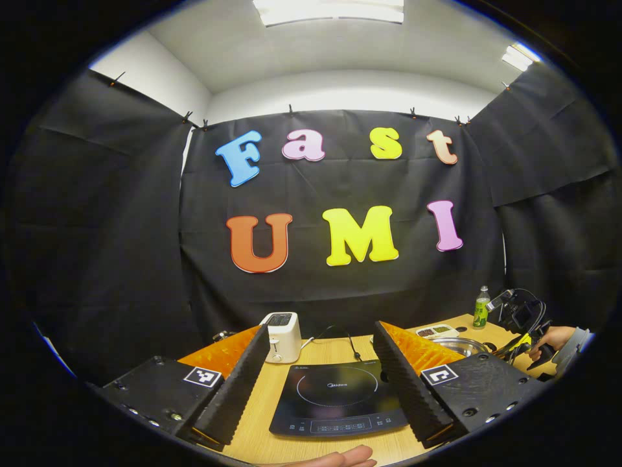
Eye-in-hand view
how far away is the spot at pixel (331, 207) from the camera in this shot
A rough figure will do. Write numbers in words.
Ninety-six centimetres.
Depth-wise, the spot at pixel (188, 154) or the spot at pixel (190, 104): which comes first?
The spot at pixel (188, 154).
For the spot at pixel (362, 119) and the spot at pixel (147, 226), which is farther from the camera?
The spot at pixel (362, 119).
